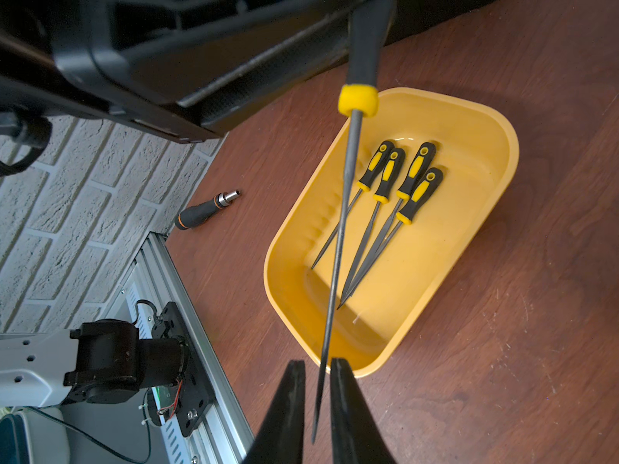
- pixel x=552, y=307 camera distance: 0.20 m
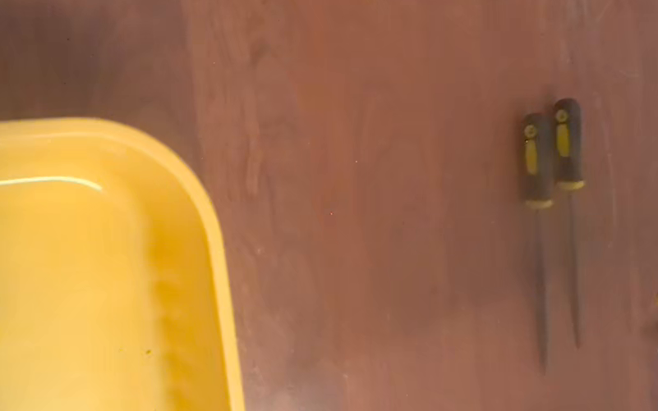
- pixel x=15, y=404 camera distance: 0.23 m
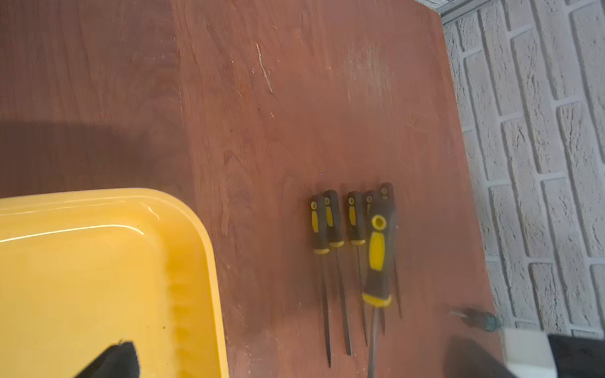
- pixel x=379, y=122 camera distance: 0.51 m
